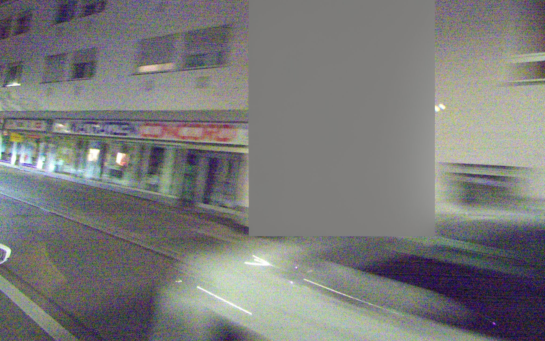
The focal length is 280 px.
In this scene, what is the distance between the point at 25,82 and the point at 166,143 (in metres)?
9.76

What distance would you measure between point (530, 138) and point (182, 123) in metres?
10.2

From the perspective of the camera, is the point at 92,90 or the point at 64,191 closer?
the point at 64,191

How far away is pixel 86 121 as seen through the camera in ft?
46.1

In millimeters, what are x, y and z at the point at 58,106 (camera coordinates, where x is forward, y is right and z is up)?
(12939, -9939, 3193)

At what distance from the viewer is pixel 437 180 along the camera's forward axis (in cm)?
531

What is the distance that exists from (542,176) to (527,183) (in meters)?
0.20

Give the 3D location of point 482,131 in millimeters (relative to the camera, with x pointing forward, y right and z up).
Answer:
(5002, 3738, 794)

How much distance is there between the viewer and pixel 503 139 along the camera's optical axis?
4.83m

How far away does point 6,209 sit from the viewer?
655 cm

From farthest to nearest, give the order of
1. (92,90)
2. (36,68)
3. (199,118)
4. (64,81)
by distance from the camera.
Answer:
(36,68)
(64,81)
(92,90)
(199,118)

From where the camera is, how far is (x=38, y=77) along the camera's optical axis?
1409 centimetres

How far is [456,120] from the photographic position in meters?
5.26

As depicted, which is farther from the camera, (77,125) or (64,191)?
(77,125)

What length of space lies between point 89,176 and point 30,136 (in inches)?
253

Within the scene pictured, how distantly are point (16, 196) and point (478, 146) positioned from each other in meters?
11.7

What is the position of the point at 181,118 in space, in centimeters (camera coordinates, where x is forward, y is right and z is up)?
(1064, -350, 216)

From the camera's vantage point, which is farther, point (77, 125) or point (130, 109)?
point (77, 125)

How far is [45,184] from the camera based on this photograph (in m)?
11.9

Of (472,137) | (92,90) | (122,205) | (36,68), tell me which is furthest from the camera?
(36,68)

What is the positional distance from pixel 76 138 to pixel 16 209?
9738 mm

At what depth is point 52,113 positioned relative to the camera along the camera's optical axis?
13.7 m

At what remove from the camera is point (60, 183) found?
13004 millimetres
